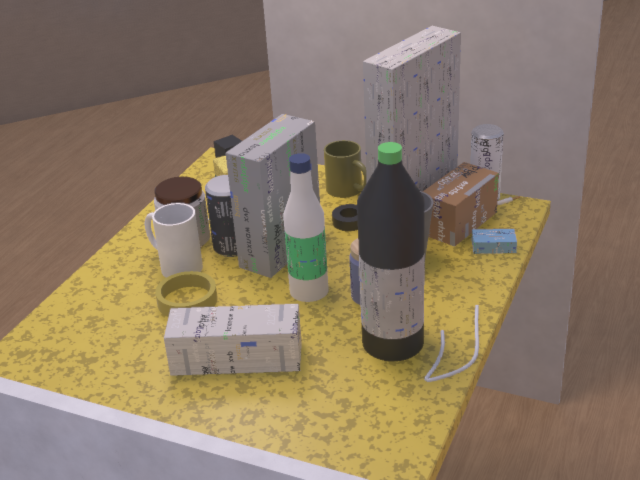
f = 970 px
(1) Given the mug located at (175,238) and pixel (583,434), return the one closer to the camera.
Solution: the mug located at (175,238)
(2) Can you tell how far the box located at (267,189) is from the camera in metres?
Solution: 1.5 m
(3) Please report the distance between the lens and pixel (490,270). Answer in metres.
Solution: 1.5 m
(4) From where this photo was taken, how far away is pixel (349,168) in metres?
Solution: 1.7 m
